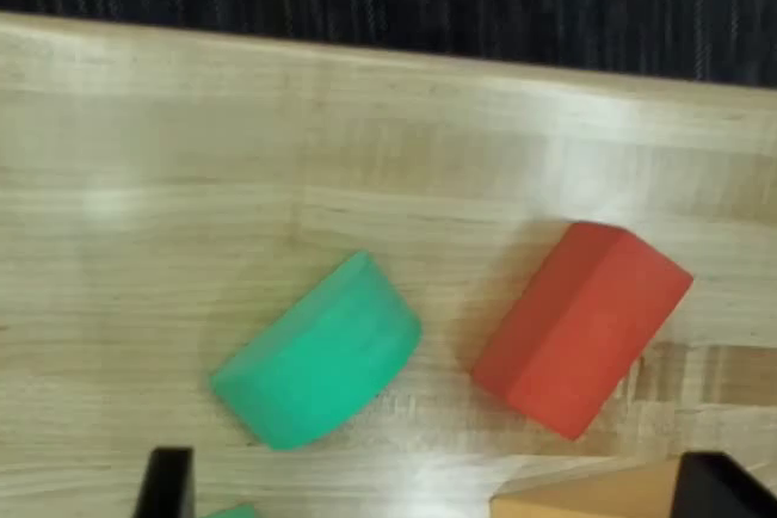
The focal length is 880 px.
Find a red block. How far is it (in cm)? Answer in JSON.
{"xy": [583, 333], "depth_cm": 32.3}
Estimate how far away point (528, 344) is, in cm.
33.3
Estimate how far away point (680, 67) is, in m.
1.365
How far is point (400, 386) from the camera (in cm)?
36.3
